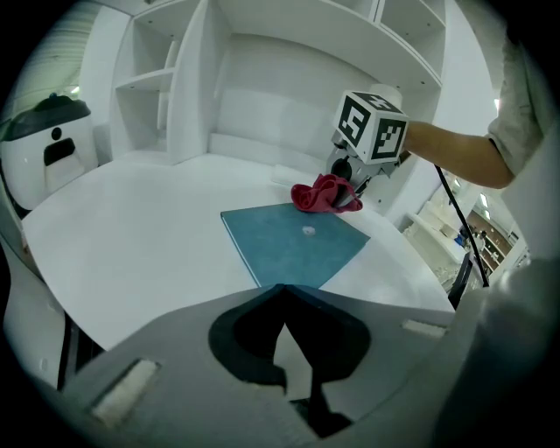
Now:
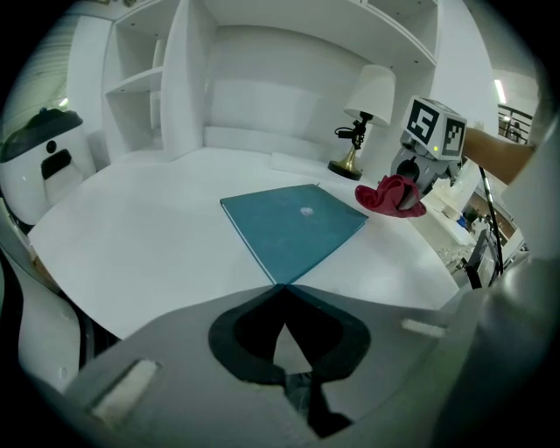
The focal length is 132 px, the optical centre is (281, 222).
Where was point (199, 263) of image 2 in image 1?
[193, 277]
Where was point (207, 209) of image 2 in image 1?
[206, 218]
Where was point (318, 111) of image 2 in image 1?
[324, 127]
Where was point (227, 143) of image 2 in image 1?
[231, 152]
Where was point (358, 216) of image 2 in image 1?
[360, 237]
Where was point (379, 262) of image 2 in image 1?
[378, 283]
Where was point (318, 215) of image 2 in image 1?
[320, 235]
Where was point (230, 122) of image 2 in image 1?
[236, 132]
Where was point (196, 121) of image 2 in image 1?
[203, 126]
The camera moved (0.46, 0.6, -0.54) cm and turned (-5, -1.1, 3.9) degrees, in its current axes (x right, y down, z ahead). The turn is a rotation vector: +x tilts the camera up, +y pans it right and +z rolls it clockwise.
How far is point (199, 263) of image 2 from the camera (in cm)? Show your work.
Match in image 1: (193, 277)
Lens distortion: too large to triangulate
Depth ≈ 11.2 cm
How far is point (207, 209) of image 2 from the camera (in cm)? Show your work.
Match in image 1: (206, 218)
Lens distortion: too large to triangulate
Depth ≈ 17.4 cm
